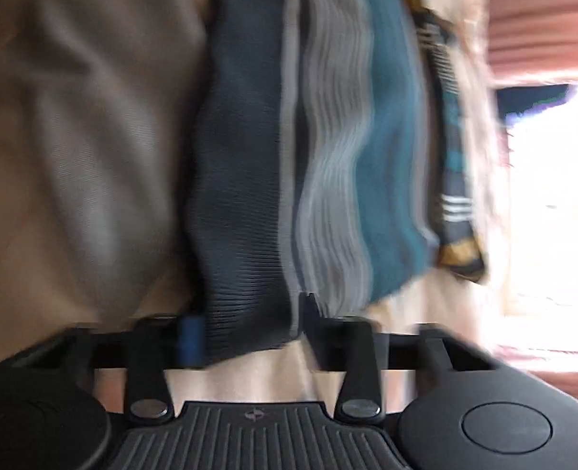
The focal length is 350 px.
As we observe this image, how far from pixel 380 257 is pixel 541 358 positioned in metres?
1.98

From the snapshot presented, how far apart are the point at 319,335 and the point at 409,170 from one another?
26.0 cm

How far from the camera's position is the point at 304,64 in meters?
0.18

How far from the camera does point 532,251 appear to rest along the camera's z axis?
228.2 cm

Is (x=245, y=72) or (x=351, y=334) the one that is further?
(x=245, y=72)

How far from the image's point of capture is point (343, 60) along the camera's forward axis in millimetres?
215

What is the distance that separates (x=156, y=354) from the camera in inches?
2.94

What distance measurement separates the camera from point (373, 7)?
0.26 m

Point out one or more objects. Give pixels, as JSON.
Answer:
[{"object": "curtain", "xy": [565, 19]}, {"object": "bedsheet", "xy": [68, 114]}]

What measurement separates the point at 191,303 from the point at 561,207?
288.6cm

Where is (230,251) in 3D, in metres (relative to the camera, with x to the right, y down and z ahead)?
(-0.022, 0.006, 0.132)

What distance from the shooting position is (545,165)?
2.13 metres

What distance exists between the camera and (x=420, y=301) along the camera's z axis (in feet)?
1.19

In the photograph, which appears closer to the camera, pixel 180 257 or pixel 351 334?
pixel 351 334

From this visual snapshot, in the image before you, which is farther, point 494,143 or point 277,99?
point 494,143

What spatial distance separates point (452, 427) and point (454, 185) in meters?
0.52

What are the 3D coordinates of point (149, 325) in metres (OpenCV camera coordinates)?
(-0.037, 0.025, 0.090)

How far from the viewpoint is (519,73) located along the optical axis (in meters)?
1.50
